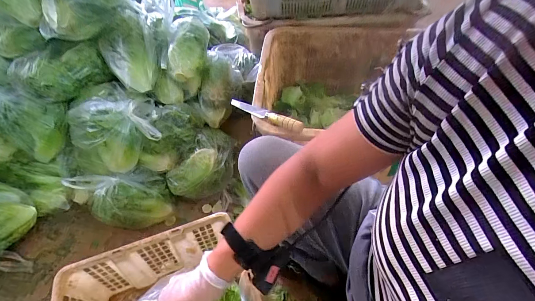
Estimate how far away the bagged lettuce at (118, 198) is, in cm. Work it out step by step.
Opposite edges: (69, 188), (161, 176)
Physical size: about 26.8 cm
Size in the image = sqrt((161 - 69)^2 + (188 - 176)^2) = 93 px
Focal length: about 270 px
Depth = focal length * physical size / size in the image = 270 * 26.8 / 93 = 77.8 cm
